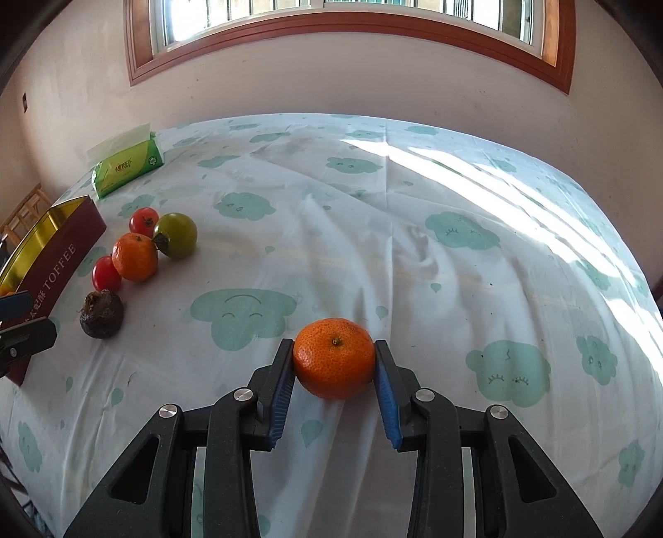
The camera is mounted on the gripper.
| the mandarin at pixel [332, 351]_width | 1.4 inches |
| dist the green tomato at pixel [176, 232] to the mandarin at pixel [332, 351] | 5.7 inches |
| closest to lens, the green tomato or the mandarin at pixel [332, 351] | the mandarin |
